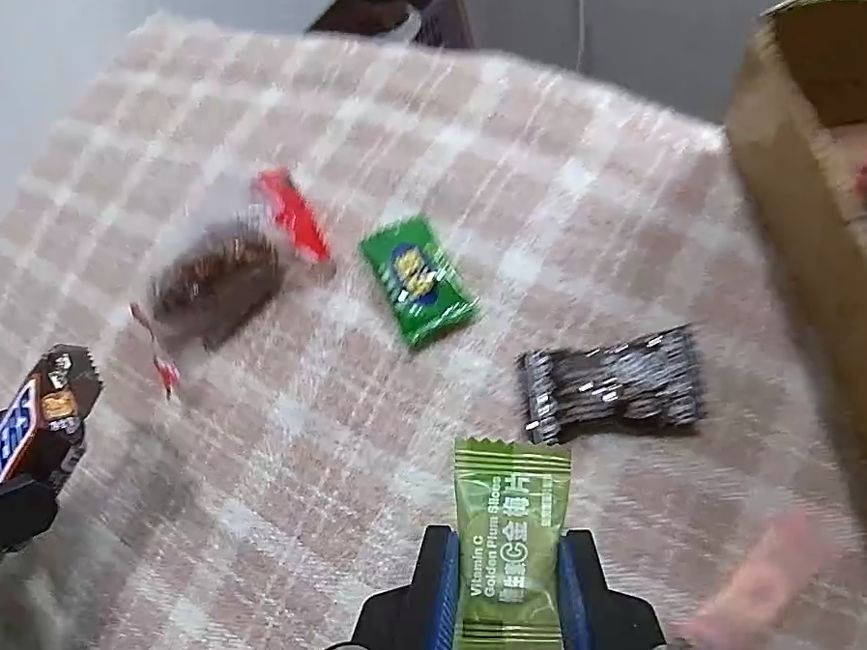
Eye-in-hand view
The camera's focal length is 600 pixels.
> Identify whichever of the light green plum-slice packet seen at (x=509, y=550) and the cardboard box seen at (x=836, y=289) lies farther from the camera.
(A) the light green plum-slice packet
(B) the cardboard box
B
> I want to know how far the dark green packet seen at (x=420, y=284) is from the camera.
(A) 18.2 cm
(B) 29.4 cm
A
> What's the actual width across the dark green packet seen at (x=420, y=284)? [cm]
2.4 cm
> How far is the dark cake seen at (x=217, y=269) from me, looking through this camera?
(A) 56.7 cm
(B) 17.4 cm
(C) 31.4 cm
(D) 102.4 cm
B
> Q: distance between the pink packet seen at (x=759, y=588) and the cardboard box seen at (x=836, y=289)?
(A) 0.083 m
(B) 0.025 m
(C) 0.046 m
A
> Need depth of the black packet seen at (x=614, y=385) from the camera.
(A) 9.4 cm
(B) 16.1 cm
B
